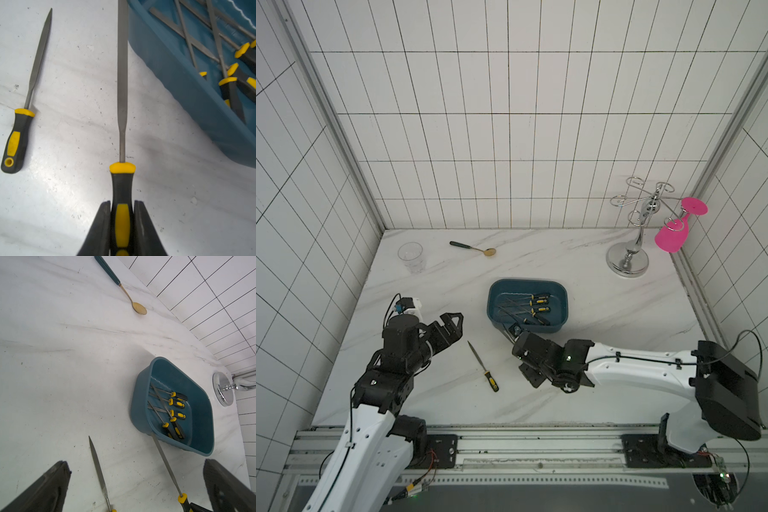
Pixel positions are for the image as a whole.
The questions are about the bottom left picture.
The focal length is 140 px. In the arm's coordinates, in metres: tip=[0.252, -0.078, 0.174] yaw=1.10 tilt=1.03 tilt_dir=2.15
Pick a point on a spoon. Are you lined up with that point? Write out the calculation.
Spoon: at (121, 286)
Spot straight below the gripper: (61, 453)
Error right in the image ≈ 0.088 m
Error up in the image ≈ 0.392 m
Image right, in the arm's axes = (cos(yaw), sin(yaw)) = (cos(1.10), sin(1.10)) = (0.454, 0.891)
Image up, in the arm's axes = (-sin(yaw), cos(yaw)) = (-0.891, 0.454)
Move = error right × image right + error up × image up = 0.088 × (0.454, 0.891) + 0.392 × (-0.891, 0.454) = (-0.309, 0.256) m
New position = tip + move = (0.252, -0.078) + (-0.309, 0.256) = (-0.057, 0.178) m
Distance to move = √((-0.309)² + 0.256²) = 0.401 m
Lined up (within 0.02 m)? 0.401 ≥ 0.02, so no
